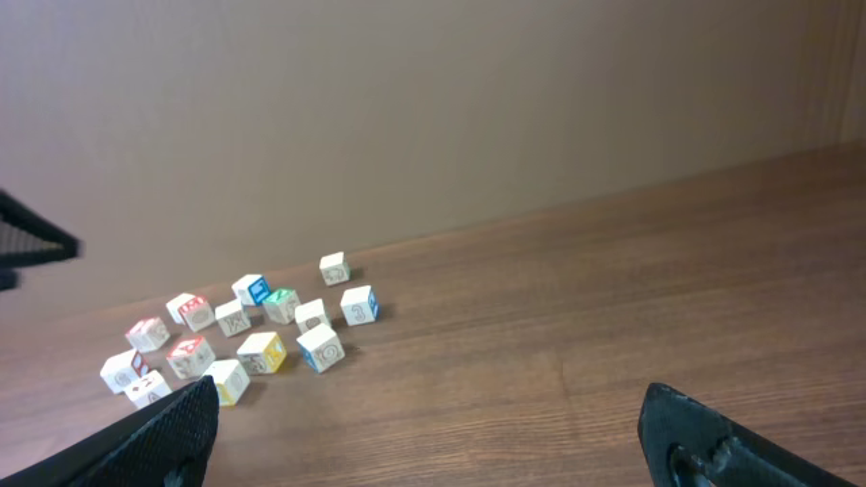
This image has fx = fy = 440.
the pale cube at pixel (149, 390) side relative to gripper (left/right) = Left
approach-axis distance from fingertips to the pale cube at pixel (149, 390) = 23.6 centimeters
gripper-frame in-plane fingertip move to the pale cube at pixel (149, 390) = Left 26.0 centimeters, then down 22.0 centimeters
